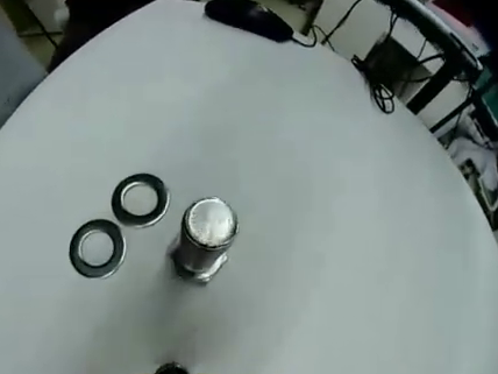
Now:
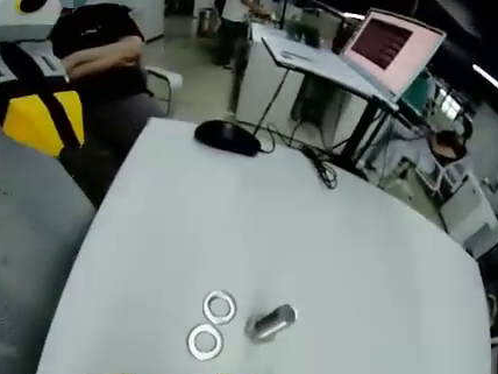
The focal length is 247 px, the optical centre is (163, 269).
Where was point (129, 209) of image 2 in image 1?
[81, 71]
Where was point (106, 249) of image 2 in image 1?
[33, 114]
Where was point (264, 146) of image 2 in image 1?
[300, 37]
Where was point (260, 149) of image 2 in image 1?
[292, 38]
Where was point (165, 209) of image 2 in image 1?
[124, 71]
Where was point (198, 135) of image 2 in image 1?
[209, 10]
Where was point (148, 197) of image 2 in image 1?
[109, 60]
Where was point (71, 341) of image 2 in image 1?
out of view
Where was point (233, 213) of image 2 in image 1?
[220, 85]
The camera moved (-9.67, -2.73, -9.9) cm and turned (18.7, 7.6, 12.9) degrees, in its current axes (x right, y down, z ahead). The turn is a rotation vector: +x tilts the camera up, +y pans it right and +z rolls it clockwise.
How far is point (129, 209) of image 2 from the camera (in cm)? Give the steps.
In image 1: (81, 71)
Lens distortion: too large to triangulate
Estimated depth ≈ 30.6 cm
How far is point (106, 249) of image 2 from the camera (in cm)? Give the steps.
In image 1: (33, 114)
Lens distortion: too large to triangulate
Estimated depth ≈ 28.0 cm
